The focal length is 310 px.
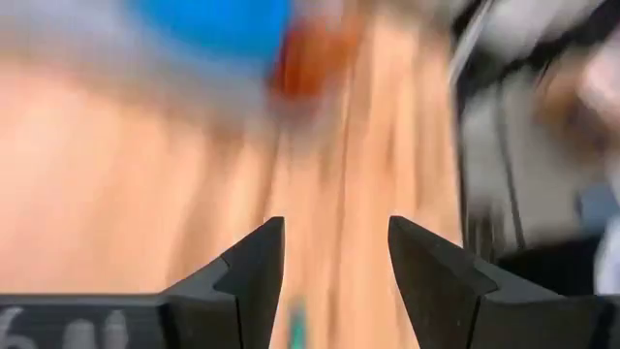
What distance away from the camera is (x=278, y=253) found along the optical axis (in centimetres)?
9.1

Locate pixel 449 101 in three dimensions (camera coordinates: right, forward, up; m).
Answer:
(0.272, 0.616, 0.149)

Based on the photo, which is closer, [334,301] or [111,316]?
[111,316]

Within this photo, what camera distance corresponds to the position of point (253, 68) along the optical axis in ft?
1.397

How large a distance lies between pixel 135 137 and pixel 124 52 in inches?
4.13

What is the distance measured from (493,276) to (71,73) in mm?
406

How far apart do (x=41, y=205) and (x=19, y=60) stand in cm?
15.0

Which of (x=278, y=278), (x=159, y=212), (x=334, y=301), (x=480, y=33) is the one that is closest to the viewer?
(x=278, y=278)

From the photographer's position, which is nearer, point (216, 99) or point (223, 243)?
point (223, 243)

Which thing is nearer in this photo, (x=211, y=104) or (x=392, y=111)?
(x=211, y=104)

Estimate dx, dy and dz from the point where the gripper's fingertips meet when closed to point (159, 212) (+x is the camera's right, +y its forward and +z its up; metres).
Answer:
(-0.164, 0.205, -0.017)

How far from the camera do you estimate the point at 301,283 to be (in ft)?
1.163

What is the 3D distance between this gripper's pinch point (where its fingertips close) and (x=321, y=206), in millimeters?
292

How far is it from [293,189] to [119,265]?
197 millimetres

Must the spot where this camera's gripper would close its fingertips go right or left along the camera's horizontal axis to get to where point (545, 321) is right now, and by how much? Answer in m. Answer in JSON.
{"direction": "right", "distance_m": 0.023}

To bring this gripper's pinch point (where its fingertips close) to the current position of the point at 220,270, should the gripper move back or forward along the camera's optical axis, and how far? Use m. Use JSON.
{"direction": "back", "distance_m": 0.043}

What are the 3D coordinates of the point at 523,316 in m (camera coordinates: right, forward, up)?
(0.033, 0.048, -0.022)

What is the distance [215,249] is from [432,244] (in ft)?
0.933

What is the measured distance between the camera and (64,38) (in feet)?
1.078

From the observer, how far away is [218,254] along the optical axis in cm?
32.6

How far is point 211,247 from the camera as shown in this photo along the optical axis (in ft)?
1.067

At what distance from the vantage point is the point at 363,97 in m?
0.506

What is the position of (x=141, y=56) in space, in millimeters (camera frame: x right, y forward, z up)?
(-197, 360, 139)

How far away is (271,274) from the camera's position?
0.084 m

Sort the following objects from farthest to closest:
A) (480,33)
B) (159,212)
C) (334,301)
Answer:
(480,33)
(334,301)
(159,212)

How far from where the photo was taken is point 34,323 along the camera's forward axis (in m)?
0.036

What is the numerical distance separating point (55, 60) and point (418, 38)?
60.7cm
